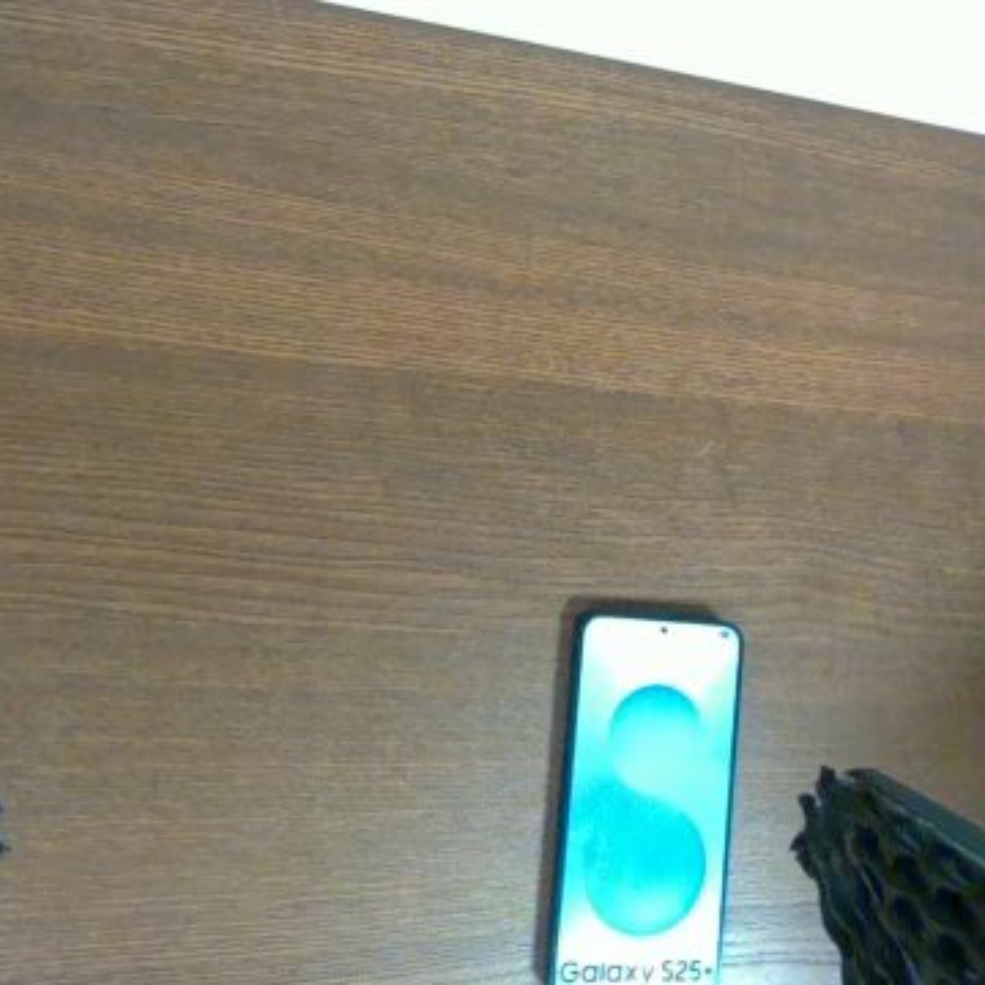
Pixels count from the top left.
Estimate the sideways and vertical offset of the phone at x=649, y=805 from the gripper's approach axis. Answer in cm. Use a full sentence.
The sideways and vertical offset from the gripper's axis to the phone at x=649, y=805 is 9.6 centimetres right and 20.4 centimetres down.
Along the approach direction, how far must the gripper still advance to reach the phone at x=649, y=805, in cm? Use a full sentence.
Ignoring sideways offset, the phone at x=649, y=805 is ahead of the fingertips along the tool axis by 20.2 centimetres.
